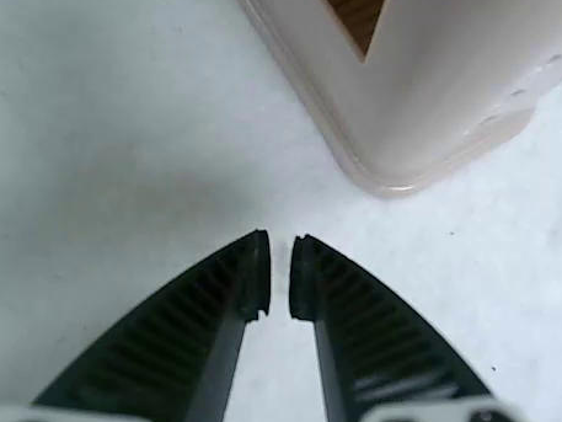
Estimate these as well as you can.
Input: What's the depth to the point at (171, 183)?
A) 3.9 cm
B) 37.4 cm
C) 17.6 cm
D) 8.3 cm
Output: C
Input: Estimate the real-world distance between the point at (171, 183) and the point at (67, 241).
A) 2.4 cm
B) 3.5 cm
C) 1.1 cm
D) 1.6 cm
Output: B
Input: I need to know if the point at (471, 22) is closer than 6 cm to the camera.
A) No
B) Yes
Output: A
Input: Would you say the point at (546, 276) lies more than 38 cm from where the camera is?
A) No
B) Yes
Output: A
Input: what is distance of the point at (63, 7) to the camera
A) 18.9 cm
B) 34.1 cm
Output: A
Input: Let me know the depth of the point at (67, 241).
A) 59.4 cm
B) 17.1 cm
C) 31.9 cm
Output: B
